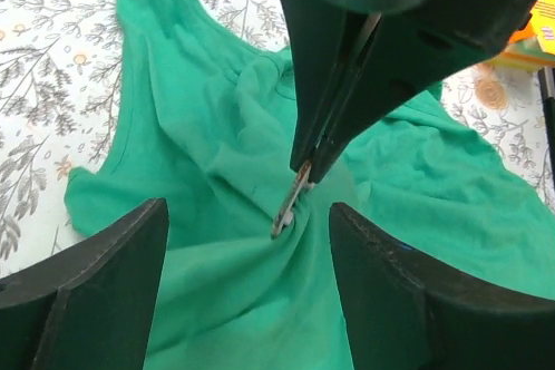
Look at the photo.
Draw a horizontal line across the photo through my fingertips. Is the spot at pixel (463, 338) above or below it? below
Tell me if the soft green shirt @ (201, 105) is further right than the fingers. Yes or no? no
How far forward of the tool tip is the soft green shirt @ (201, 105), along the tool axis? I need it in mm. 176 millimetres
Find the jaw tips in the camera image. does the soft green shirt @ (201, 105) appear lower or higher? higher
